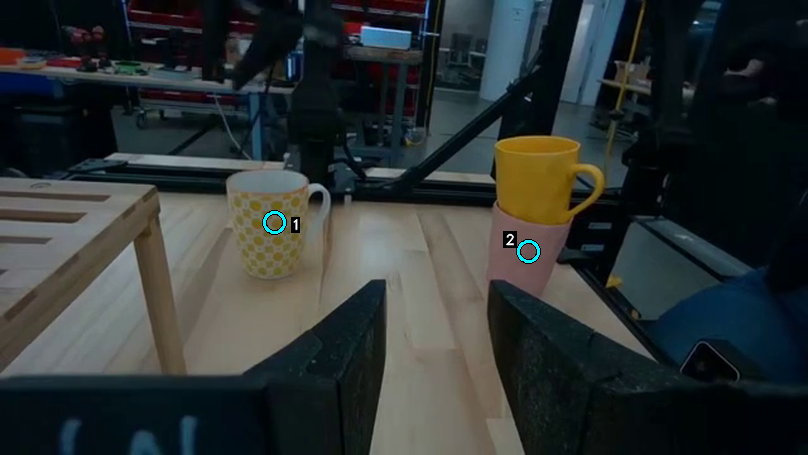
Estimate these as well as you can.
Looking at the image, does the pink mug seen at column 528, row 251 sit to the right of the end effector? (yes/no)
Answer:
Yes
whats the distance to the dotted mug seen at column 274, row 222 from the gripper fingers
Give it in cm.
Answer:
Measured from the fingertips, the dotted mug seen at column 274, row 222 is 35.0cm away.
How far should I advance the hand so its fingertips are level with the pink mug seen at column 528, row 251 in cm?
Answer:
The approach-axis offset between the TCP and the pink mug seen at column 528, row 251 is 32.1cm.
